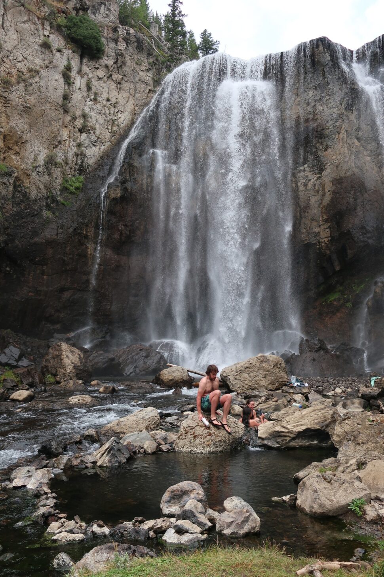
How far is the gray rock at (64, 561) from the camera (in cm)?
443.8
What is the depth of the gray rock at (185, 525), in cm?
498.0
